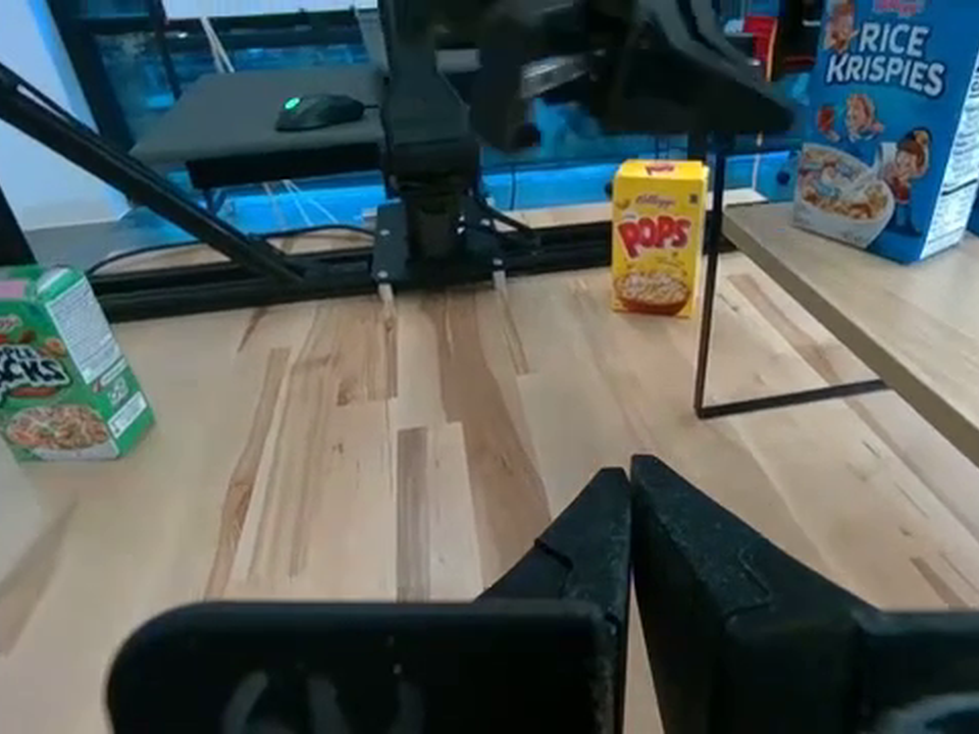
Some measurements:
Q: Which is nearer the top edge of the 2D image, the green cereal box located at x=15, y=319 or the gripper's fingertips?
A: the green cereal box located at x=15, y=319
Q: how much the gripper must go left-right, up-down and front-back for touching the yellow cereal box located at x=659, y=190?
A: right by 5.8 cm, up by 0.1 cm, forward by 44.1 cm
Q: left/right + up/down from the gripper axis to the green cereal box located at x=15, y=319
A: left by 32.7 cm, down by 5.0 cm
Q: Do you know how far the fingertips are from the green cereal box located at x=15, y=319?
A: 42.0 cm
